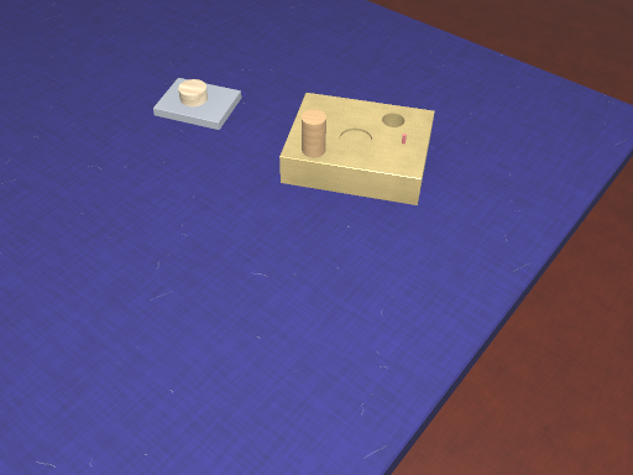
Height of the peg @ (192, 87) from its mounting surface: 1.6 cm
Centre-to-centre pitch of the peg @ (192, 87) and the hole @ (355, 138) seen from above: 22.6 cm
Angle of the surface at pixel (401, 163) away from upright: 90°
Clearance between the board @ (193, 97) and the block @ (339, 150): 9.2 cm
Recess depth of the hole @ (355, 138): 0.3 cm
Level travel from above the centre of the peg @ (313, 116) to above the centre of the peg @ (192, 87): 19.9 cm
